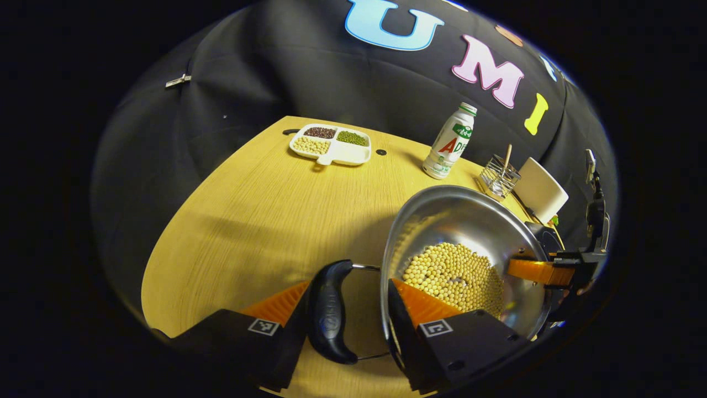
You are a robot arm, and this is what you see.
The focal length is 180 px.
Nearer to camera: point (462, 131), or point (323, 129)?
point (462, 131)
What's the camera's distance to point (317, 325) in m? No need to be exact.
0.07
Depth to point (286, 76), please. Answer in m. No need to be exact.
0.37
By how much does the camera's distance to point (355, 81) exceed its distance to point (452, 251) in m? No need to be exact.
0.22
